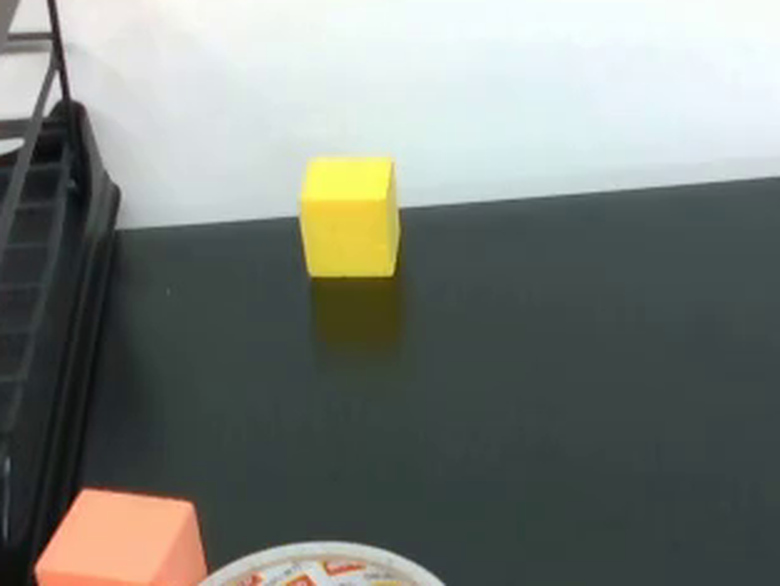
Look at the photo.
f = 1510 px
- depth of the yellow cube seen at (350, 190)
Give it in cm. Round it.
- 60 centimeters.
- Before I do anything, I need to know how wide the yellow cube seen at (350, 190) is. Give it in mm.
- 38 millimeters.
